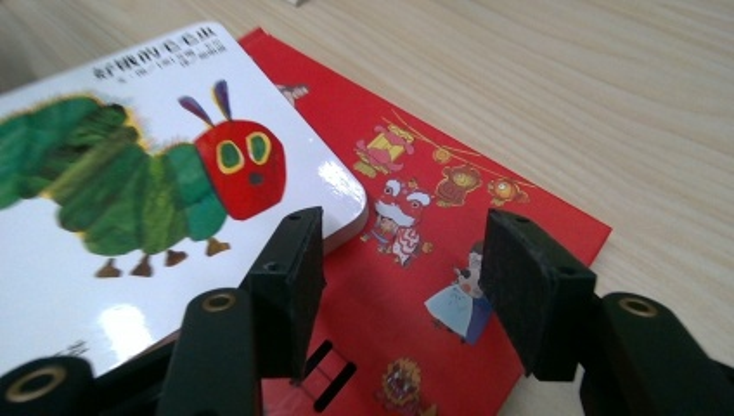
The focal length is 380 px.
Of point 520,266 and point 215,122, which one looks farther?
point 215,122

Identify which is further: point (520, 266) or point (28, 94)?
point (28, 94)

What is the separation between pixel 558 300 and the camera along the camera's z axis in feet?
0.210

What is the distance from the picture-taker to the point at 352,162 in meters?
0.136

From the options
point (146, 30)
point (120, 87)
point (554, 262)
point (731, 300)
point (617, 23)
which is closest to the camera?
point (554, 262)

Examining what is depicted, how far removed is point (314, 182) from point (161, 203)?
4.7 cm

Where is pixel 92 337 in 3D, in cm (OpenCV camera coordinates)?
(-7.0, 3.3, 9.5)

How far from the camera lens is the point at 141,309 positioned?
0.323 feet

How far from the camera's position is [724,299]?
0.115 m

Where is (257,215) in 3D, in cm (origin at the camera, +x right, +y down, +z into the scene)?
(-3.3, 0.2, 11.2)

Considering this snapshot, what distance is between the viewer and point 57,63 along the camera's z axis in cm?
19.4

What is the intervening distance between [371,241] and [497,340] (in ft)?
0.151

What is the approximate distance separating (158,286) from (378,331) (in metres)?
0.061

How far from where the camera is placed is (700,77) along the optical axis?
0.528 ft

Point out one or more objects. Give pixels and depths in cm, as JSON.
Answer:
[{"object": "red book", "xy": [416, 260], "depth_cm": 11.5}]

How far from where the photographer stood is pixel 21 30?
210mm

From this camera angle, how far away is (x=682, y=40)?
173 millimetres

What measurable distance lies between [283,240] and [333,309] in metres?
0.040
